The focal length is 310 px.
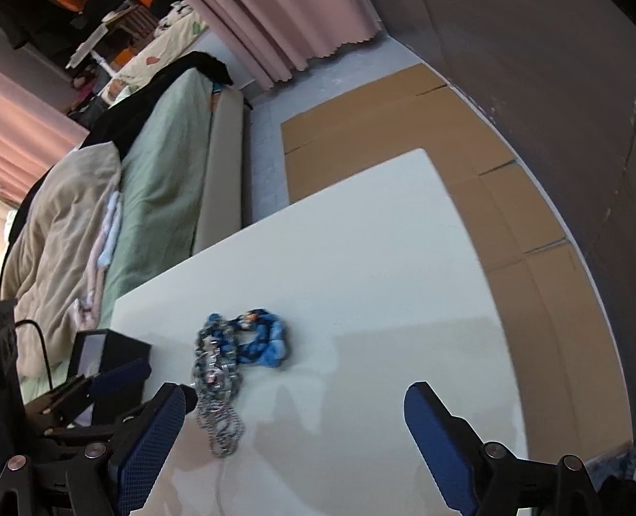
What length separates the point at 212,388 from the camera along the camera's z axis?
0.744 feet

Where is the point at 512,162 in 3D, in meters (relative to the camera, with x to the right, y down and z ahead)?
(0.512, -0.267, 0.670)

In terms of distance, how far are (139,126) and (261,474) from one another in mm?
1074

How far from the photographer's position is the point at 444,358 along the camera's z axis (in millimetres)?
160

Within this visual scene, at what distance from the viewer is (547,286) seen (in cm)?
51.2

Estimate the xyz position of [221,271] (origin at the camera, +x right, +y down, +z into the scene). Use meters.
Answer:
(-0.093, 0.012, 0.290)

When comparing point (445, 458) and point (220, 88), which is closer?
point (445, 458)

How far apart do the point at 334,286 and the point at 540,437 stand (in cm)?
52.9

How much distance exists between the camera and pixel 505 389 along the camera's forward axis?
13.3cm

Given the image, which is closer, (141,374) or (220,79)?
(141,374)

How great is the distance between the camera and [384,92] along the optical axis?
1.04 m

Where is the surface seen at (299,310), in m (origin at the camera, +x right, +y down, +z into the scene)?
(-0.014, 0.039, 0.226)

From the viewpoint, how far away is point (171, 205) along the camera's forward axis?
62.3 cm

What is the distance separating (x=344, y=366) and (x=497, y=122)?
85.7cm

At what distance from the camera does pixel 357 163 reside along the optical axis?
92.1 cm

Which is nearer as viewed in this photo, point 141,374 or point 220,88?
point 141,374

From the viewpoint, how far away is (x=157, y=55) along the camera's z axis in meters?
1.20

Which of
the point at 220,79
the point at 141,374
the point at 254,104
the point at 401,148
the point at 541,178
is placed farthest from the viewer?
the point at 254,104

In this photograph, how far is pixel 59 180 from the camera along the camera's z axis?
0.55 m

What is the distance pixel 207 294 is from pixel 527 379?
1.860 feet

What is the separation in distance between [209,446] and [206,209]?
0.62 m

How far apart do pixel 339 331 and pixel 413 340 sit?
5.2 centimetres

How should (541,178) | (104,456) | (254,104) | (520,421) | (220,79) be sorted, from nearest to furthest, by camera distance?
(104,456) → (520,421) → (541,178) → (220,79) → (254,104)
